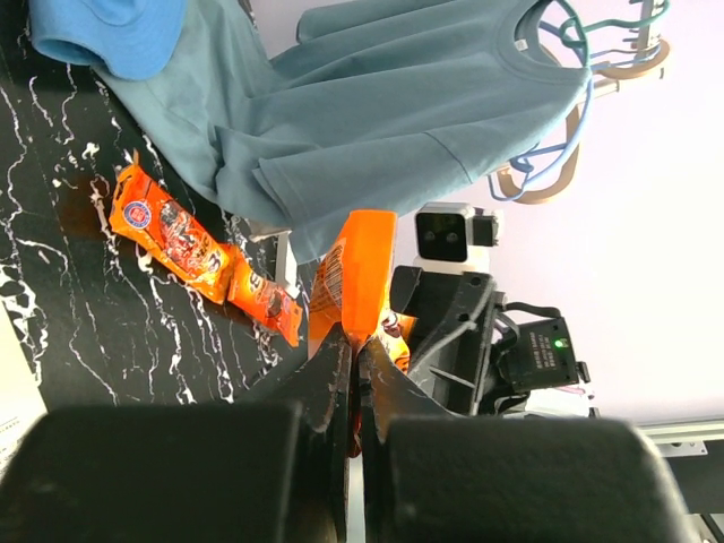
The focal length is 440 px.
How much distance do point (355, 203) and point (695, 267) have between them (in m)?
0.634

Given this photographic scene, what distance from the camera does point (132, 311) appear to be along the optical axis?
39.9 centimetres

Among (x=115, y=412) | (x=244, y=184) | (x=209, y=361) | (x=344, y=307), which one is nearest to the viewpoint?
(x=115, y=412)

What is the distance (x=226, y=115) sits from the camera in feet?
1.961

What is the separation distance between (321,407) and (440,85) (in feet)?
1.774

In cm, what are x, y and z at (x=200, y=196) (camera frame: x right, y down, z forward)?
(-19.7, -9.6, 53.1)

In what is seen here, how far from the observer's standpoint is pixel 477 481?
3.8cm

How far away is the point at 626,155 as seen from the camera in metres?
0.703

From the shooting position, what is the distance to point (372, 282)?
0.127 m

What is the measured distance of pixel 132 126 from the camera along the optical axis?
44.7 cm

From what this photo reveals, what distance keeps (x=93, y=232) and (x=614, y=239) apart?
30.16 inches

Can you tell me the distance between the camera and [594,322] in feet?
2.680

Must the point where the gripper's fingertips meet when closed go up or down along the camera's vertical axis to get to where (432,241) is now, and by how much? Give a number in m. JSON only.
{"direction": "up", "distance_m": 0.046}

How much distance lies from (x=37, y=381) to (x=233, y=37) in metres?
0.538

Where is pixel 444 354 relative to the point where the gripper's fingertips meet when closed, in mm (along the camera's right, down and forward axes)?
(53, 31, 130)

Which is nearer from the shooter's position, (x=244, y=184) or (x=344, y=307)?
(x=344, y=307)

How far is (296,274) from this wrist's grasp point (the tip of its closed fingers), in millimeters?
597

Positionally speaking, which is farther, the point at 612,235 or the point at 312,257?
the point at 612,235

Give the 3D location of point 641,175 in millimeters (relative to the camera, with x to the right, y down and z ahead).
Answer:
(453, -162, 710)

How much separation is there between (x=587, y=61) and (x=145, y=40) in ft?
1.632

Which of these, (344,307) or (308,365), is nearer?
(308,365)

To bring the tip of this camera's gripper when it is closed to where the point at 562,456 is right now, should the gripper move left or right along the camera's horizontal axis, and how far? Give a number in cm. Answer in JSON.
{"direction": "right", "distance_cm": 1.6}

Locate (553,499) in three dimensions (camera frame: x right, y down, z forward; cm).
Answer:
(1.3, 1.6, 3.0)

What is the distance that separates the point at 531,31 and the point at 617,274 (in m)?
0.443

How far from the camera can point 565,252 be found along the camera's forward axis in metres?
0.781

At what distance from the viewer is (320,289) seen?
147mm

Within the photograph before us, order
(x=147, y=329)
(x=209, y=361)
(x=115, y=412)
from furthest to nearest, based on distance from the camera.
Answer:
(x=209, y=361)
(x=147, y=329)
(x=115, y=412)
